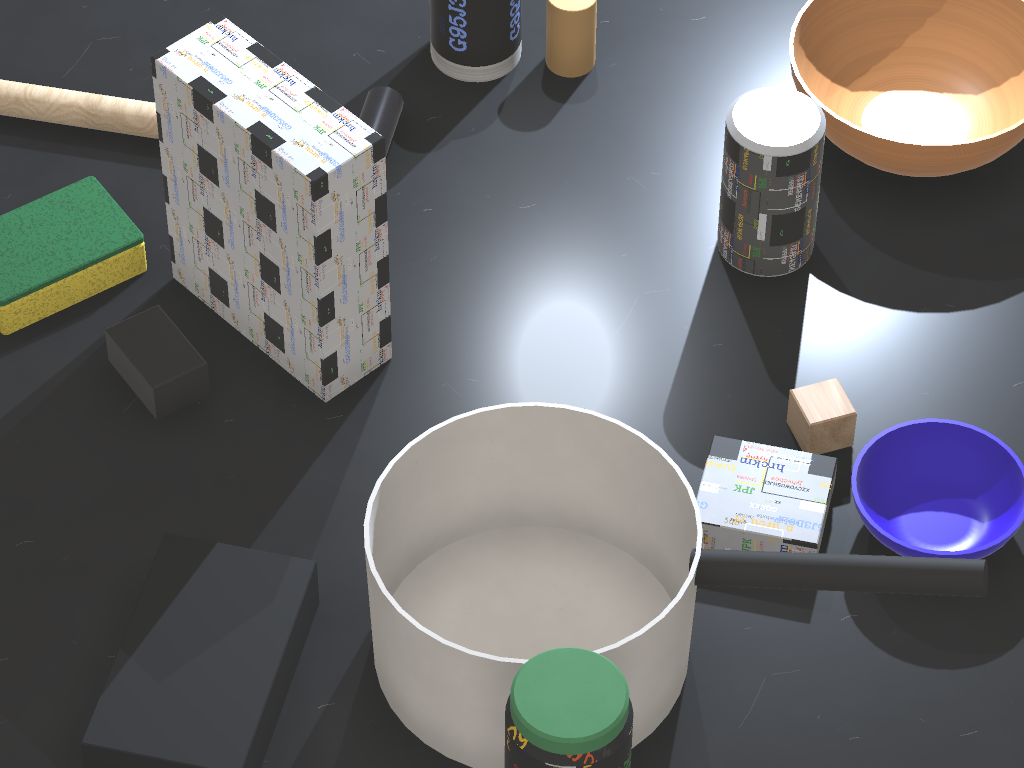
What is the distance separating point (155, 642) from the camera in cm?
197.8

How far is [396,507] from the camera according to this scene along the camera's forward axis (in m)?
2.007

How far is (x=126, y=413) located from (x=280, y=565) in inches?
7.89

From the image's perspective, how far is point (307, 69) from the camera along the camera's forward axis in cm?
238.1

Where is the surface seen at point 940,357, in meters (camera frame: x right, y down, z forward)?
(0.285, -0.018, 2.195)

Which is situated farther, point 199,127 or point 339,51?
point 339,51

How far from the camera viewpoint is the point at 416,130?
2.338 metres

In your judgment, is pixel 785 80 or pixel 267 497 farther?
pixel 785 80

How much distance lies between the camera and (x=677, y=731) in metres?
1.988

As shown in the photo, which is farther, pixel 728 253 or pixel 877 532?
pixel 728 253

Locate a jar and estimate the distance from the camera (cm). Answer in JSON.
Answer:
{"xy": [568, 713], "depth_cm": 182.1}

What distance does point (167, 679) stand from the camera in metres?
1.959

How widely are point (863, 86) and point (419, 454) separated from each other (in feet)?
1.770

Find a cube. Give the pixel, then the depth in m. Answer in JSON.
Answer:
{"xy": [821, 417], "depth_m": 2.114}

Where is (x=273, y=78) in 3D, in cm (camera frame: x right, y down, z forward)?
(-15.0, -19.2, 207.6)

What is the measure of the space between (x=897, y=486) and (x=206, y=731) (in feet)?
1.580

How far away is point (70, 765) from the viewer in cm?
197.0

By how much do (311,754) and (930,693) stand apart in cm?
37.8

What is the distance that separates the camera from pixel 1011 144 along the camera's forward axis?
2.258m
